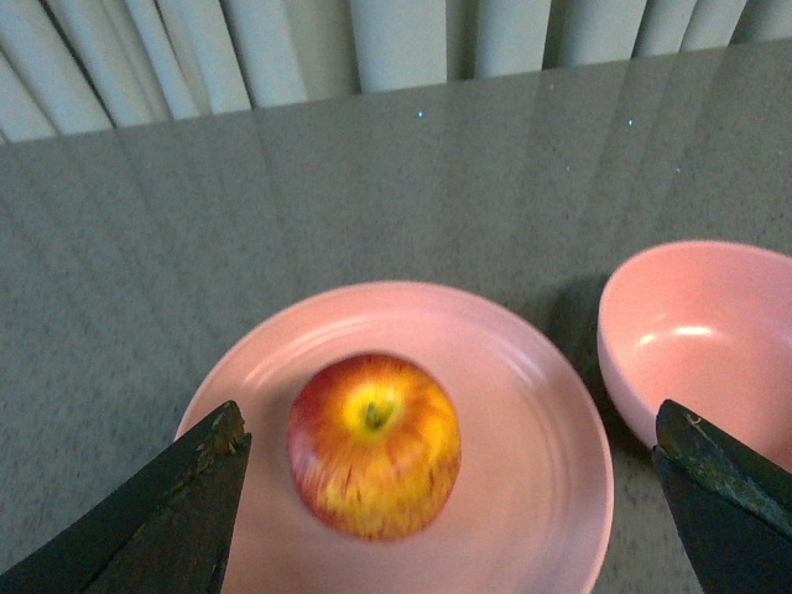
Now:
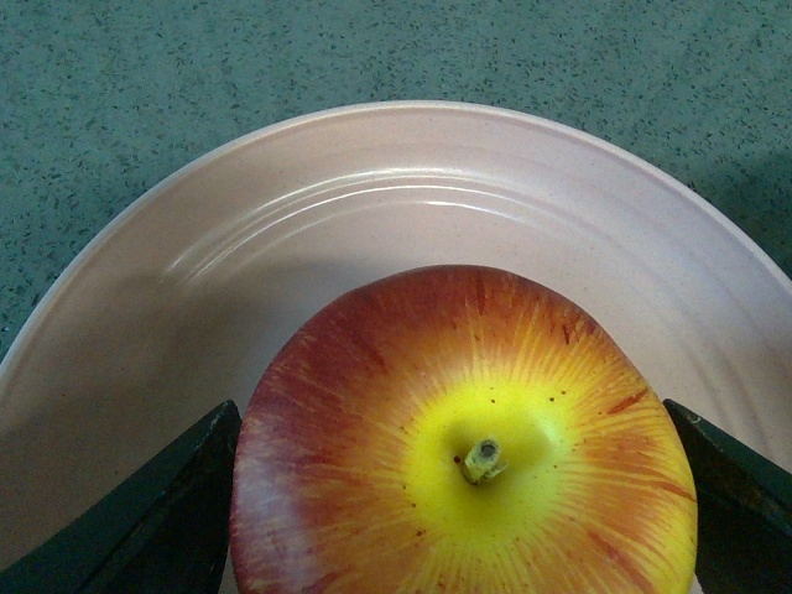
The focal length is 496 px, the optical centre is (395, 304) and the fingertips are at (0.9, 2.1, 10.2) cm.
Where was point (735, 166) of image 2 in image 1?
[553, 289]
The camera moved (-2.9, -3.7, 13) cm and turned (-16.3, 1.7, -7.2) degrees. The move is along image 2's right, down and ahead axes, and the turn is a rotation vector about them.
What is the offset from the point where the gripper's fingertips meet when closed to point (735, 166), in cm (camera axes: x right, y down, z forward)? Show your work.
In image 1: (553, 289)
Lens distortion: small
Corrected for the turn = (553, 289) rotated by (16.3, -1.7, 7.2) degrees = (553, 164)
Parallax in x = 553 - 735 = -182 px
Pixels from centre = 553 - 395 = 158 px
Depth = (focal length * move right - pixels from centre * move ahead) / parallax = (496 * (-2.9) - 158 * 13) / (-182) = (-1438.4 - 2054) / (-182) = -3492.4 / (-182) = 19.2 cm
Right of the camera: about 13.3 cm
Down from the camera: about -5.4 cm
Offset = (right, down, depth) - fingertips = (13.3, -5.4, 19.2) - (0.9, 2.1, 10.2) = (12.4, -7.5, 9.0) cm
Between the fingers? no
